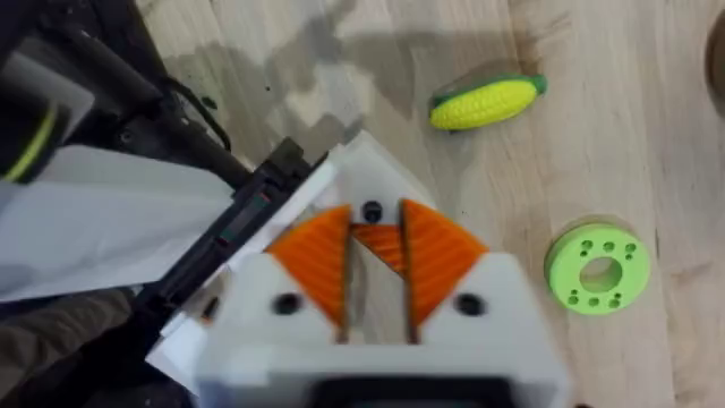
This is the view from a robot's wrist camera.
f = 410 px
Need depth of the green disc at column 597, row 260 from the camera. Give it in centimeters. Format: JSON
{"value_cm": 39.4}
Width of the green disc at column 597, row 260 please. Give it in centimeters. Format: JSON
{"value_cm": 8.9}
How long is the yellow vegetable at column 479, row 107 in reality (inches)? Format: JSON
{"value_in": 3.7}
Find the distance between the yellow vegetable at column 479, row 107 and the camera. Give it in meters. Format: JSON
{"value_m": 0.328}
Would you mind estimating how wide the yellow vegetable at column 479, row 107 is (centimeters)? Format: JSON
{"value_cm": 3.0}
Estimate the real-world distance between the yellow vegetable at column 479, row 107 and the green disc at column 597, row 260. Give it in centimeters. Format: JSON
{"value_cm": 19.6}
